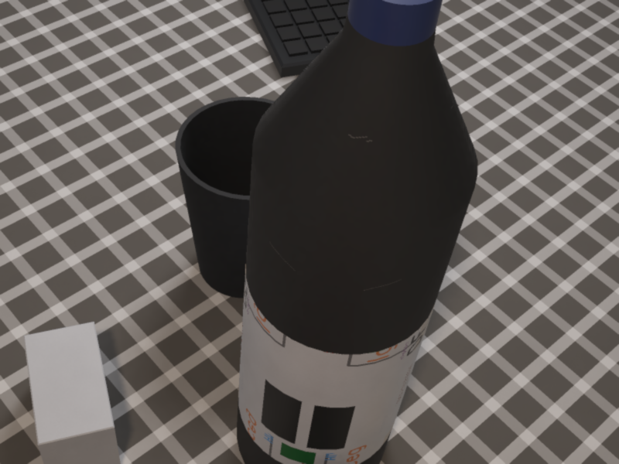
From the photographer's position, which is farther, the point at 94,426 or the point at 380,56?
the point at 94,426

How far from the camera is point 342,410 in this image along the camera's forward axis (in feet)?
1.342

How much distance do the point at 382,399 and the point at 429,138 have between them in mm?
157

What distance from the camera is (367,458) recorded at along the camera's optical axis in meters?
0.468

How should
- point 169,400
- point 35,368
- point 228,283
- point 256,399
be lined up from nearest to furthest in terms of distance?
point 256,399, point 35,368, point 169,400, point 228,283

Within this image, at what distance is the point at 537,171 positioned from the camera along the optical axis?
2.224 ft

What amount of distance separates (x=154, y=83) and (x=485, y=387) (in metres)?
0.354

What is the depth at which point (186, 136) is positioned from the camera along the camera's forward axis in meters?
0.520

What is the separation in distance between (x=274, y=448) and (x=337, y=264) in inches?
6.47

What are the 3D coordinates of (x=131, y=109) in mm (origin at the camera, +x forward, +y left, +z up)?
(681, 138, 95)

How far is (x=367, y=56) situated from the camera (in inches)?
11.38

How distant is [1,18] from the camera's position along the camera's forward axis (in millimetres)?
738

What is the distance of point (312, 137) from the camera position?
308mm

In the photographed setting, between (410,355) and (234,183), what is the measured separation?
222 millimetres

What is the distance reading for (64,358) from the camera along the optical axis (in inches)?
18.89

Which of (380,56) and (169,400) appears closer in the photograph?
(380,56)

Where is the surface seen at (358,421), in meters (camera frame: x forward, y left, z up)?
(0.421, -0.024, -0.091)

